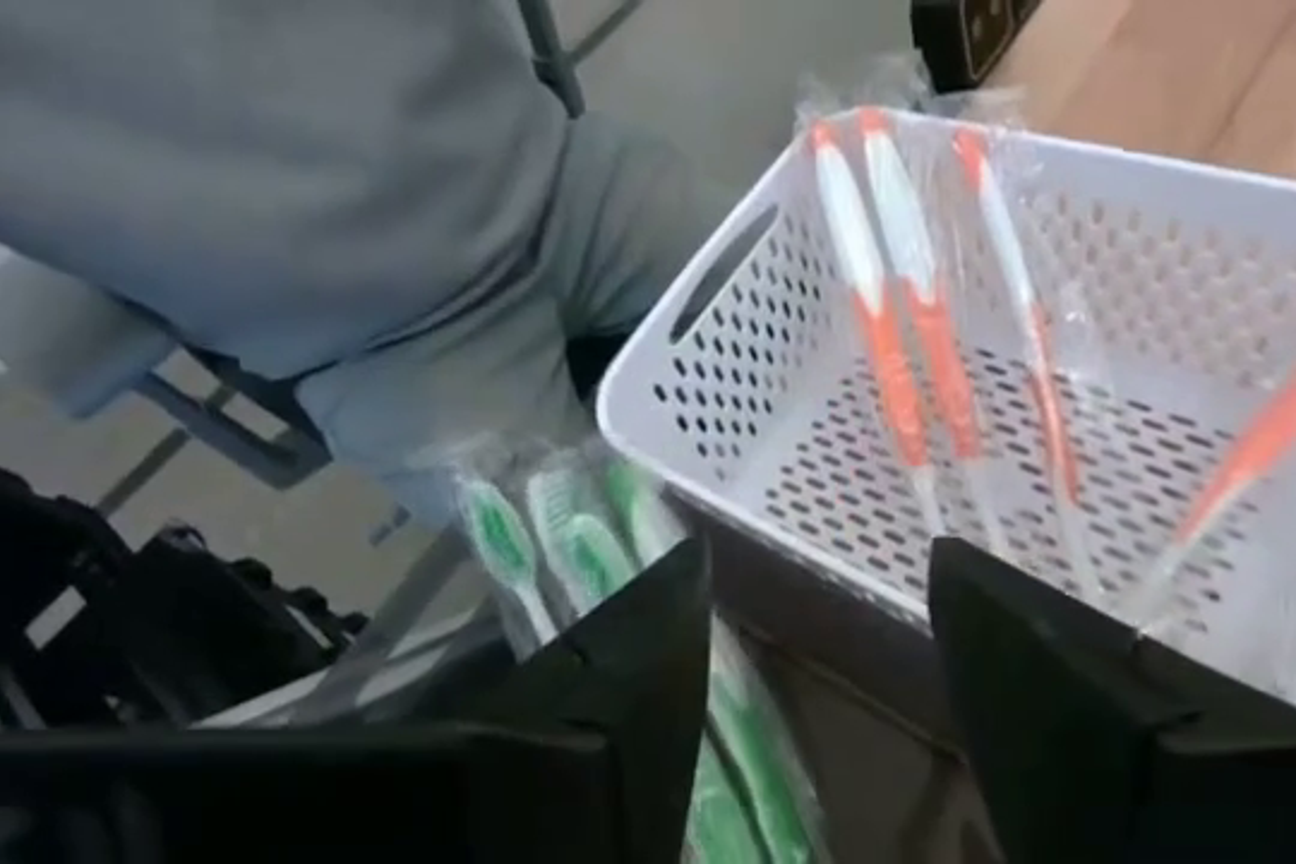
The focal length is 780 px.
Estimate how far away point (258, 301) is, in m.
0.615
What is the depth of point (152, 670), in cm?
33.5
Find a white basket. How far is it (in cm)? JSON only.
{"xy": [1201, 248], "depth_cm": 22.3}
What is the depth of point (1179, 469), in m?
0.253
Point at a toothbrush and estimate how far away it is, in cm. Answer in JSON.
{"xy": [966, 142], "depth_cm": 24.0}
